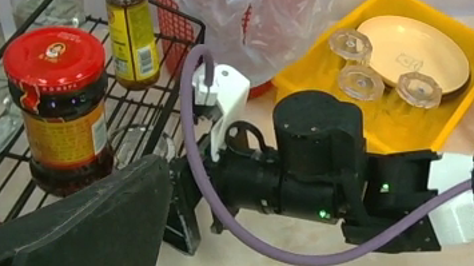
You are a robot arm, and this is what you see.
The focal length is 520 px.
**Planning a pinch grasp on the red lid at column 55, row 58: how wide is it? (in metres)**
roughly 0.066 metres

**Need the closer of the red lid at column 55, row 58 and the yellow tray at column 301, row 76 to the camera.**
the red lid

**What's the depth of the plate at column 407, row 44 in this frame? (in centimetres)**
roughly 92.2 centimetres

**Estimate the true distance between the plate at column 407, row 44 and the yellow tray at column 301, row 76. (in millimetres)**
roughly 237 millimetres

